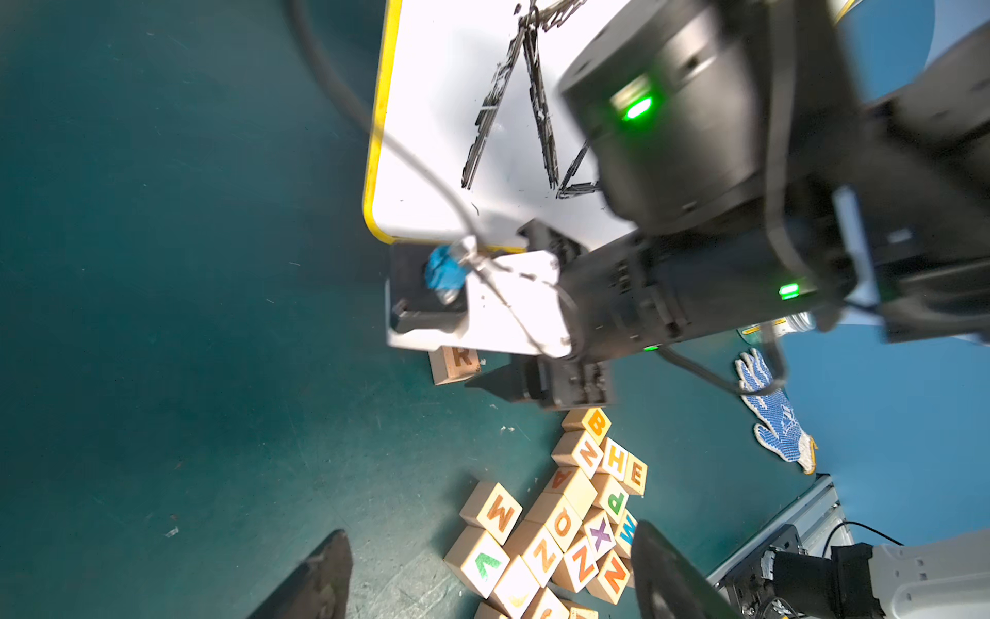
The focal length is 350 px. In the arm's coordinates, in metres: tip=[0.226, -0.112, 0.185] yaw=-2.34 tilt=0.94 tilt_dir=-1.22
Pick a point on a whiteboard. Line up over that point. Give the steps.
Whiteboard: pixel (448, 39)
Where the gripper would land: (358, 486)
Offset right in the image ≈ -0.012 m, ignoring height (the point only appears right of the landing spot because of the viewpoint)
Offset up in the image ≈ 0.202 m
Image right, in the arm's axes = (cos(yaw), sin(yaw)) = (cos(-2.34), sin(-2.34)) = (-0.696, -0.718)
Image up, in the arm's axes = (-sin(yaw), cos(yaw)) = (0.718, -0.696)
Move = offset right · image right + offset up · image up = -0.012 · (-0.696, -0.718) + 0.202 · (0.718, -0.696) = (0.153, -0.132) m
Target = tip + move = (0.226, -0.112) + (0.153, -0.132) = (0.379, -0.244) m
Length of the move = √(0.153² + (-0.132)²) = 0.202 m
Lined up before the move (within 0.02 m)? 0.202 ≥ 0.02, so no
